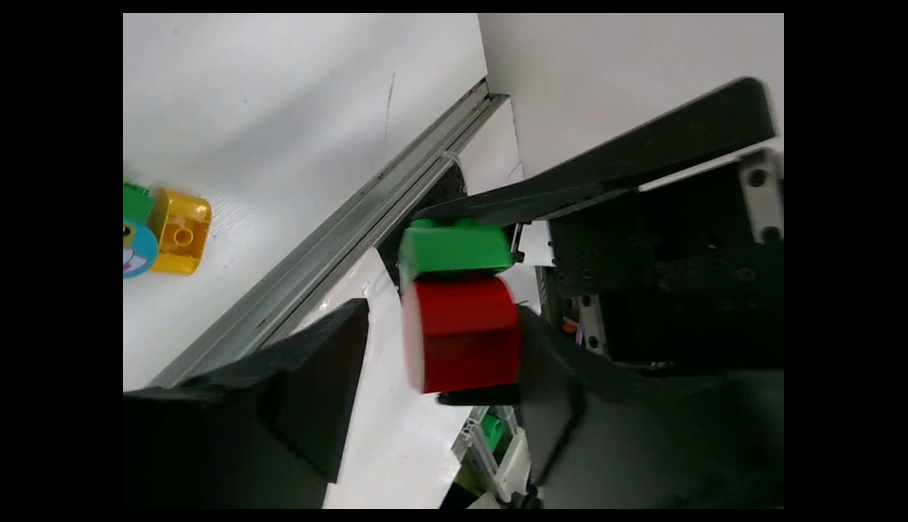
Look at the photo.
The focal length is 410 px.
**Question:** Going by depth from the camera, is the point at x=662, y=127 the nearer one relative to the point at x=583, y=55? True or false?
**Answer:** true

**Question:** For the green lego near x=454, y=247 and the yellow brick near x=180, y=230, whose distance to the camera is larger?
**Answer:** yellow brick

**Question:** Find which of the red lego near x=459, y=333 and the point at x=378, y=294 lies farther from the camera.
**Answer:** point at x=378, y=294

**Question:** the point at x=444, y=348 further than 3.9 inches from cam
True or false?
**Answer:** true

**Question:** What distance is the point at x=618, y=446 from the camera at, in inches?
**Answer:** 2.2

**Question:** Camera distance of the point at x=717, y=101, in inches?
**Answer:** 5.1

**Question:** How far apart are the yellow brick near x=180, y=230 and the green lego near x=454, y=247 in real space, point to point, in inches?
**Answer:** 10.1

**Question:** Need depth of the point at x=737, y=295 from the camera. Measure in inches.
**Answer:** 5.5

